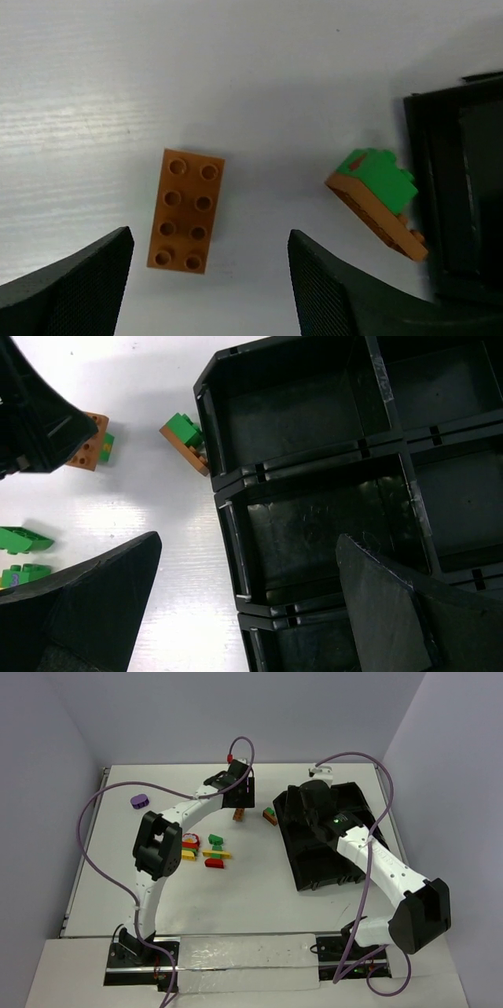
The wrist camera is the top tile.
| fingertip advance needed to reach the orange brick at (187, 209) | 1.2 in. |
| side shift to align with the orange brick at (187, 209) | Left by 0.5 in. |
